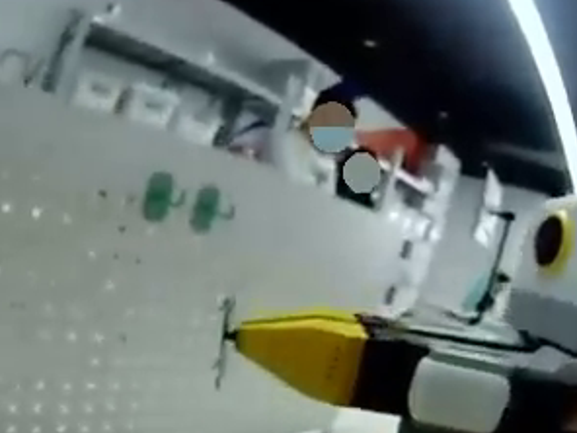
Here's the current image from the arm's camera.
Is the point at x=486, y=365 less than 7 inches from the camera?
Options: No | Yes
Yes
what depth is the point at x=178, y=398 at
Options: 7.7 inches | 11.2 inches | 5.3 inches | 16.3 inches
16.3 inches
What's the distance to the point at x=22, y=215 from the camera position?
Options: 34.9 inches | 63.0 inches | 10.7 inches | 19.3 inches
10.7 inches
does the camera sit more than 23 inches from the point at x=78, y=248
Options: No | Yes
No
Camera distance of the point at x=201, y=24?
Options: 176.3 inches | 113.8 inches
113.8 inches
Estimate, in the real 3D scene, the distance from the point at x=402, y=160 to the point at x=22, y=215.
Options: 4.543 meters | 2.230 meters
4.543 meters
